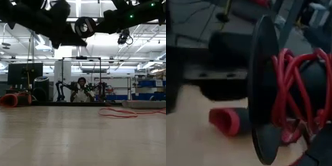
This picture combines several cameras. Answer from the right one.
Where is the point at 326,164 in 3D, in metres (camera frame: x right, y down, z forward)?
(0.020, 0.021, 0.063)

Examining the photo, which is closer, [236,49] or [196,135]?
[236,49]

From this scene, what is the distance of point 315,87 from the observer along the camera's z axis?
12.0cm

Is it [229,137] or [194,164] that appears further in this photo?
[229,137]

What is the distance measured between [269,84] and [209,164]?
1.063 ft

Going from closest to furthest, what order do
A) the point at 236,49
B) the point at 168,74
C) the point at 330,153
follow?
the point at 330,153, the point at 168,74, the point at 236,49

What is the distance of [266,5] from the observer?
336.8 centimetres

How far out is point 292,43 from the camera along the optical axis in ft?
10.54

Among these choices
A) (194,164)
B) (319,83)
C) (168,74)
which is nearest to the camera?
(319,83)

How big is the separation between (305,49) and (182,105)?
9.395 ft

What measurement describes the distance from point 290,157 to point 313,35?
2.40m

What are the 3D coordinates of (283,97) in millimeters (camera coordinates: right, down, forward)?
(17, 7, 122)

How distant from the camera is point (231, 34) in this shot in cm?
19.0

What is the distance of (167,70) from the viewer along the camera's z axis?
0.535 feet

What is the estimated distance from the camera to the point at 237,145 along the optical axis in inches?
18.40

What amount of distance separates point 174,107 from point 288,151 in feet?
1.21

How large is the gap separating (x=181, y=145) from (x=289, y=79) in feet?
1.15

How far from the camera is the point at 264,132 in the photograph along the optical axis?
126 millimetres

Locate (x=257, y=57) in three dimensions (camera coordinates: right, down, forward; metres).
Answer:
(0.004, -0.012, 0.119)

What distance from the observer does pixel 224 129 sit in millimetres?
482

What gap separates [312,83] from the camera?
121 mm

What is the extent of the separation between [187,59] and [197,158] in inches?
11.03

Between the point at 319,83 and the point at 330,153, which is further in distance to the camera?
the point at 319,83
